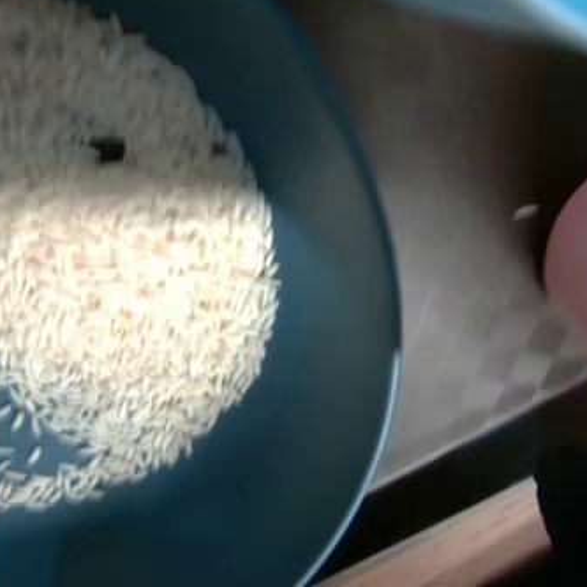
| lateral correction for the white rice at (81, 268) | left |
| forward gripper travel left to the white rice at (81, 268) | 6 cm |
